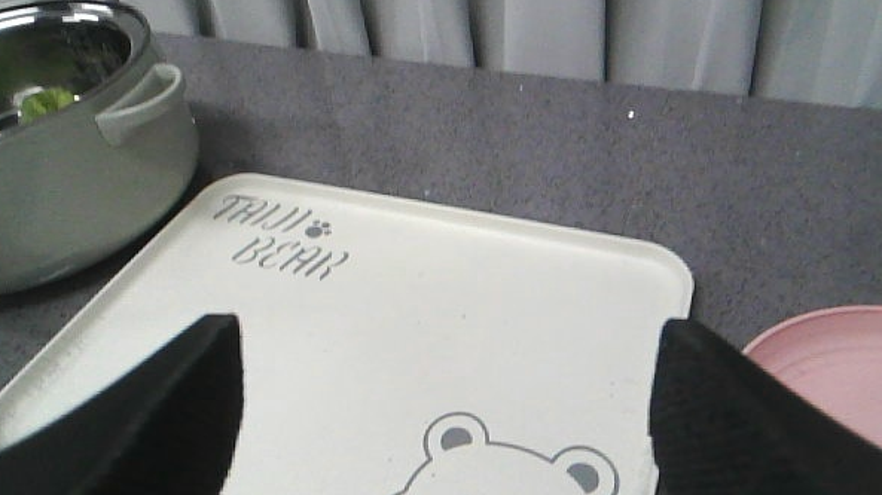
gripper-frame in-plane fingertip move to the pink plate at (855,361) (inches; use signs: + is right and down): 9, 7
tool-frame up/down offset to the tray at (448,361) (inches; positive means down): 7
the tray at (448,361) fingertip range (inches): 13
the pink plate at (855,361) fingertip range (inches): 15
